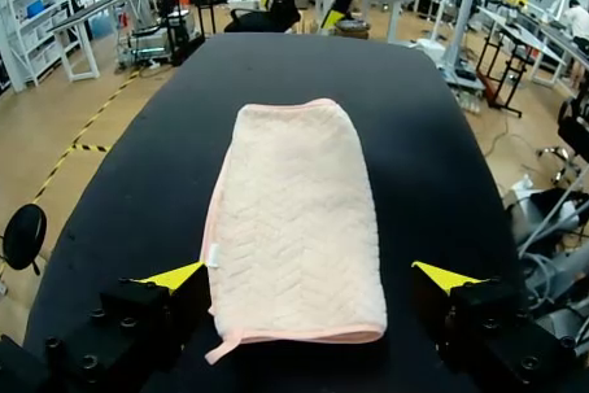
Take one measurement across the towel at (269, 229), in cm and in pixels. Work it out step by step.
Actual size ≈ 20.1 cm
Edge pixels: (204, 237), (375, 217)
Size in pixels = sqrt((375 - 204)^2 + (237 - 217)^2) = 172 px
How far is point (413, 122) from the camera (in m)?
0.485
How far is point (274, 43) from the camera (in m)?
0.709
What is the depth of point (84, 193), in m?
0.336
